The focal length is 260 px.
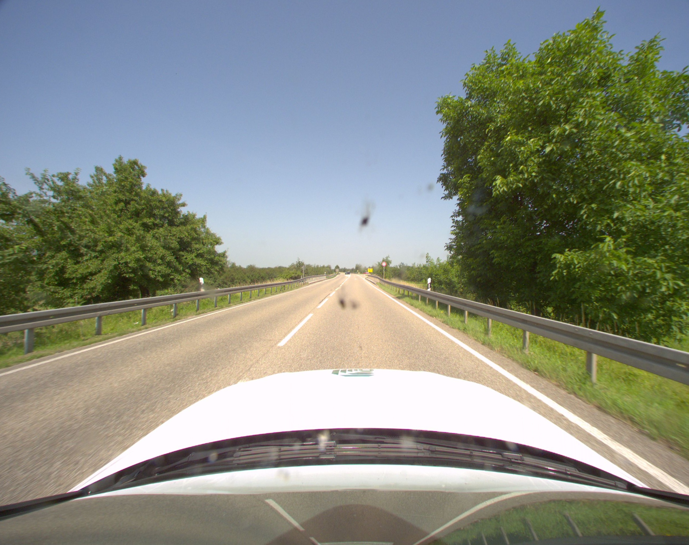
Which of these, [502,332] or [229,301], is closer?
[502,332]

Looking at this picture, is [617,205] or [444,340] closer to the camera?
[444,340]

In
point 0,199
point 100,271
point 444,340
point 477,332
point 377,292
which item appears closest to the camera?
point 444,340

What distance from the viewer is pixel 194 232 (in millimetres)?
15033

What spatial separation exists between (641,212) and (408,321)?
6.25 m

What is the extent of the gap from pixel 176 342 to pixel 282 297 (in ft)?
35.8

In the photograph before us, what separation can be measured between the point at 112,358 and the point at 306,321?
4605 mm

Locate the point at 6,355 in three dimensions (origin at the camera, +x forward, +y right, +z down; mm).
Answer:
(5310, -7057, 1723)

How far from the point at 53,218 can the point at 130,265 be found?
315cm

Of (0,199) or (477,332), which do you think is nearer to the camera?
(477,332)

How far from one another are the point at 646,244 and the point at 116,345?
12596 mm

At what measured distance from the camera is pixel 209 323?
779 cm

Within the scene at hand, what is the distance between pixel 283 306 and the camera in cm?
1162

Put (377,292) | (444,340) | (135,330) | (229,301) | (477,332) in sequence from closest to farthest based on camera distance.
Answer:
1. (444,340)
2. (477,332)
3. (135,330)
4. (229,301)
5. (377,292)

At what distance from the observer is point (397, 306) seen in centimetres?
1172

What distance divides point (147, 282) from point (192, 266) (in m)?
4.90

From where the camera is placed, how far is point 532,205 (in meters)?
8.11

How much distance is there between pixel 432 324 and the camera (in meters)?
7.52

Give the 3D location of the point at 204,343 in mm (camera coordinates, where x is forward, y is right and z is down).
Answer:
(5653, -3185, 1561)

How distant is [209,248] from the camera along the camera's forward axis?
14.5 metres

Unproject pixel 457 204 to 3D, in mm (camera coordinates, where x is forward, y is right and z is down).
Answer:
(11690, 4909, -2988)

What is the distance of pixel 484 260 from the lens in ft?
34.4

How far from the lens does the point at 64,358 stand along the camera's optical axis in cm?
465
